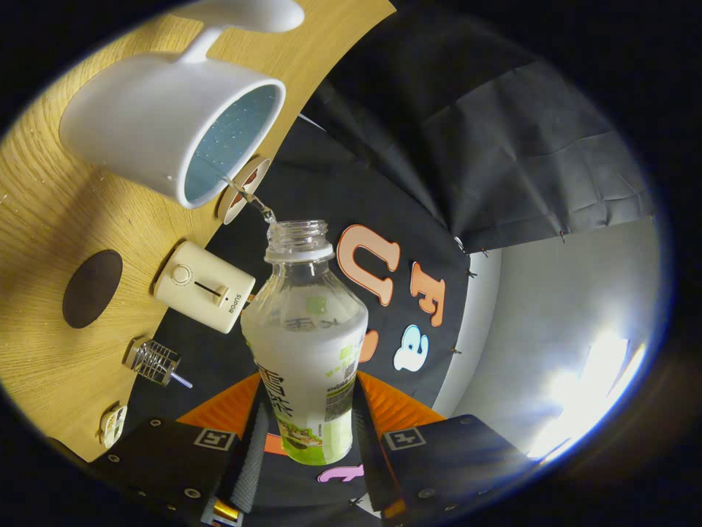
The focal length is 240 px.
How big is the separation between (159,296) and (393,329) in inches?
31.89

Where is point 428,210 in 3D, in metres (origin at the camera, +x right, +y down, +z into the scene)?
(0.442, -0.340, 1.280)

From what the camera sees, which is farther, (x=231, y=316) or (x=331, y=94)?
(x=331, y=94)

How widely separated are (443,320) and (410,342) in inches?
12.77

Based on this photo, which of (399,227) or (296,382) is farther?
(399,227)

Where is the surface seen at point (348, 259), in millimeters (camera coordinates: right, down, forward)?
(-8, -16, 838)

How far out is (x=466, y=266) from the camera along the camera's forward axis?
1.512 m

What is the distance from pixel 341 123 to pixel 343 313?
42.02 inches

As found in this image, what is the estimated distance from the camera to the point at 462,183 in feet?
3.448

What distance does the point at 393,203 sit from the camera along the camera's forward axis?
3.615 ft

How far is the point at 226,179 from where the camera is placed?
0.107 m

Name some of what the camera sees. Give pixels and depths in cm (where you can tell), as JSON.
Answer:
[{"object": "clear plastic green-labelled bottle", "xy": [306, 329]}, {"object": "white ceramic blue-lined cup", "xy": [167, 124], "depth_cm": 3.9}]

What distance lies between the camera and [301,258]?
0.300ft

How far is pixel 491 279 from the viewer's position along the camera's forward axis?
86.65 inches

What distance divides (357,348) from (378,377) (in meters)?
0.825

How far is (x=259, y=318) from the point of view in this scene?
0.088 meters

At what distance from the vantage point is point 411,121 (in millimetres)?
806

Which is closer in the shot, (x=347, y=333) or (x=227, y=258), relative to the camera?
(x=347, y=333)
